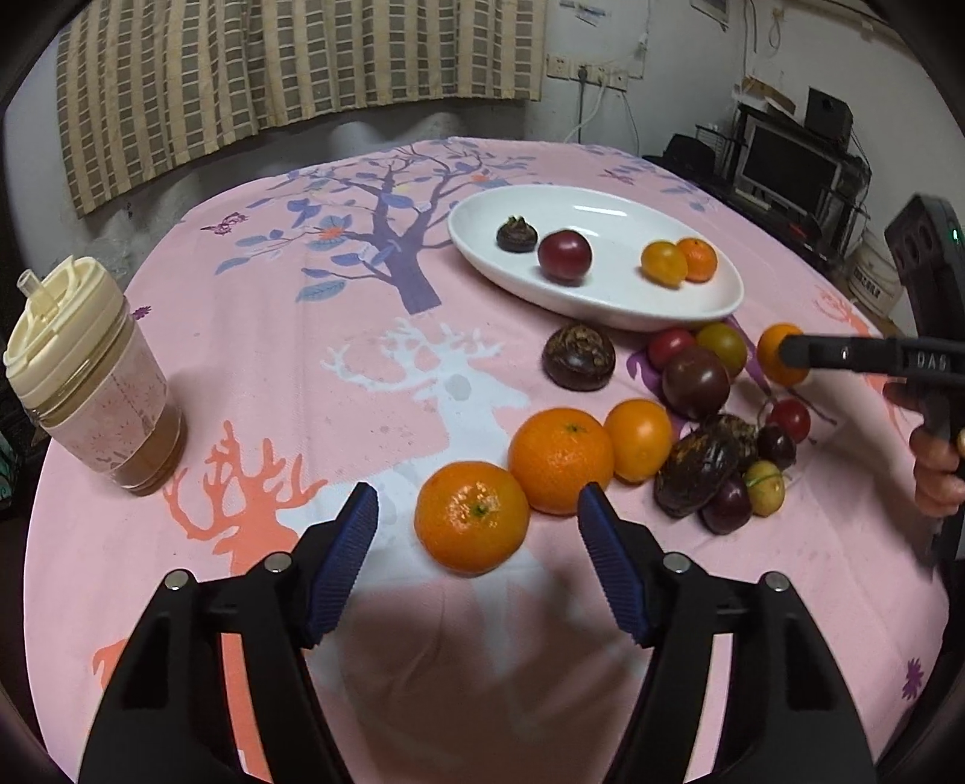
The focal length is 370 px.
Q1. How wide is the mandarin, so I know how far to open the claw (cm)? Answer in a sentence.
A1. From the image, the width of the mandarin is estimated at 4.1 cm.

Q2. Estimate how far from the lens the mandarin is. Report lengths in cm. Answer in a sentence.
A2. Seen from the camera, the mandarin lies at a depth of 12.2 cm.

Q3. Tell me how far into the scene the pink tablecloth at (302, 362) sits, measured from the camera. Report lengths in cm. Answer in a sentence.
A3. The range from the camera to the pink tablecloth is 20.9 cm.

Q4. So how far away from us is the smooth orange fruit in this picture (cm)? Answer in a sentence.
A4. The distance between the camera and the smooth orange fruit comes out to 14.9 cm.

